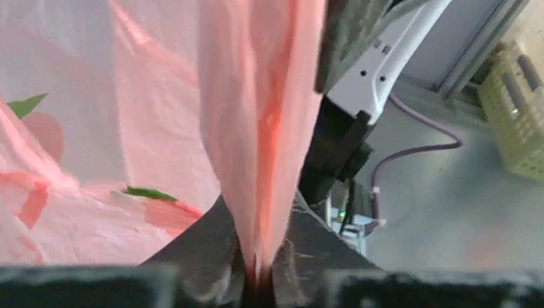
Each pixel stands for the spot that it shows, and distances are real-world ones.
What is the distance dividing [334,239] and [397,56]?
40.0 centimetres

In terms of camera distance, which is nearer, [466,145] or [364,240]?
[364,240]

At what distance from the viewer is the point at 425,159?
2.385 feet

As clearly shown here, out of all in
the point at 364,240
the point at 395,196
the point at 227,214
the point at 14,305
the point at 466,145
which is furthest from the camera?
the point at 466,145

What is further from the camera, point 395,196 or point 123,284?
point 395,196

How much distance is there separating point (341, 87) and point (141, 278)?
0.463 meters

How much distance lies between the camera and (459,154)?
2.491ft

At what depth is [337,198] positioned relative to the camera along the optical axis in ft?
1.971

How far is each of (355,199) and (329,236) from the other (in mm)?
532

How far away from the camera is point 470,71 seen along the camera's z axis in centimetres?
81.7

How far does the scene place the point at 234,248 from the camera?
0.089 m

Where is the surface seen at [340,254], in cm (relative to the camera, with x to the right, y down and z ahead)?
(1.1, 1.6, 8.6)

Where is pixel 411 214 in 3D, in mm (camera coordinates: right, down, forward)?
(173, 74, 646)

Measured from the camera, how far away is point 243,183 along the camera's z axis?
0.066 m

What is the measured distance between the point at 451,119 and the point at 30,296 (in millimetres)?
836

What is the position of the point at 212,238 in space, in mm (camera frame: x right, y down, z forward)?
(-11, 15, 93)

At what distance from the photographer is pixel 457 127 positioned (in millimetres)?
805

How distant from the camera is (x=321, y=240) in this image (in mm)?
93

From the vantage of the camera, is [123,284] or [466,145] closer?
[123,284]

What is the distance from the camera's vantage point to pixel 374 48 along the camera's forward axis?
0.464m

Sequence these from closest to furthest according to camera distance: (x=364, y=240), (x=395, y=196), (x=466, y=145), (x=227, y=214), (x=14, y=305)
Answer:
(x=14, y=305), (x=227, y=214), (x=364, y=240), (x=395, y=196), (x=466, y=145)

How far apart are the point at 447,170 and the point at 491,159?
0.335 feet

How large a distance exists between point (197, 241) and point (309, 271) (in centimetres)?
2.3
